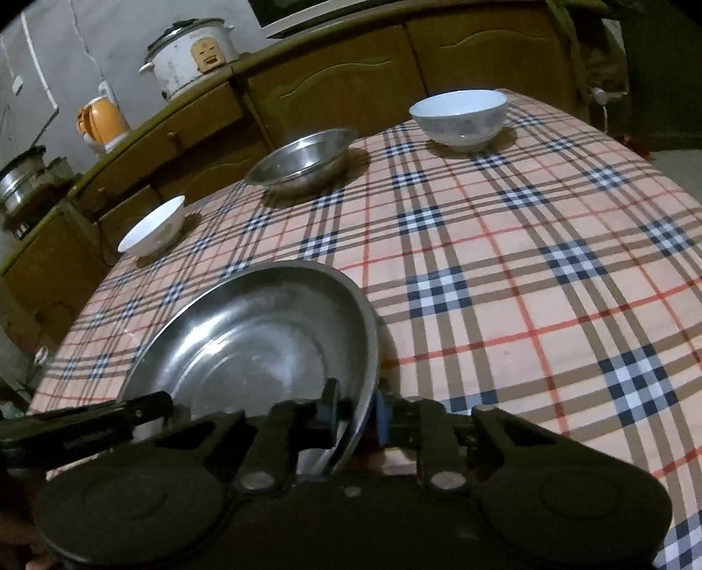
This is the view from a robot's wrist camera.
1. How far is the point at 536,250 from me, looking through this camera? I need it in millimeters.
206
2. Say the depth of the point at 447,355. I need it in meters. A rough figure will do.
0.18
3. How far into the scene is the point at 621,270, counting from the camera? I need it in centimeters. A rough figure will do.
16
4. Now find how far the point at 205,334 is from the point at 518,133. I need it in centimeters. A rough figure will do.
45
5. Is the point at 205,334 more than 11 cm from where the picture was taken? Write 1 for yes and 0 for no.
1
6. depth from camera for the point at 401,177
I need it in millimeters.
368
